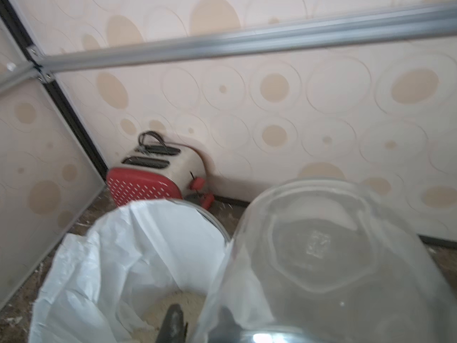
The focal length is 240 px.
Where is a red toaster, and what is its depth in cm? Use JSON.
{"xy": [161, 170], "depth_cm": 59.3}
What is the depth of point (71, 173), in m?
0.86
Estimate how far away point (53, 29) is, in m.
0.61
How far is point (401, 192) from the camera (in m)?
0.52
